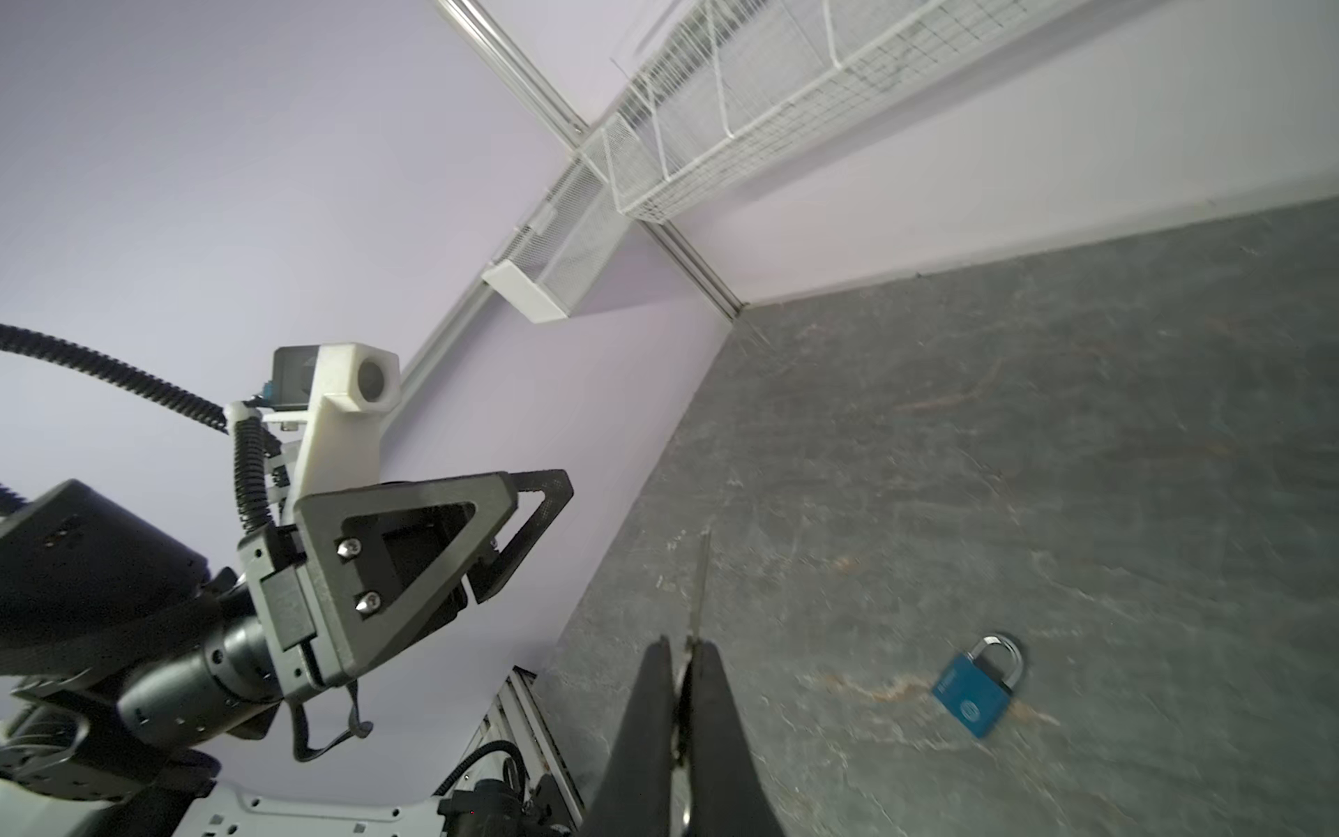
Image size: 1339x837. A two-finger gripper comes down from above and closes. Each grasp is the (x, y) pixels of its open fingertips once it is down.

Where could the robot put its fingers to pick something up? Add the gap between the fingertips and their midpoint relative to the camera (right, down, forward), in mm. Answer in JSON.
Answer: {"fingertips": [[944, 727], [1001, 664]], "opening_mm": 57, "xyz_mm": [207, 192, 329]}

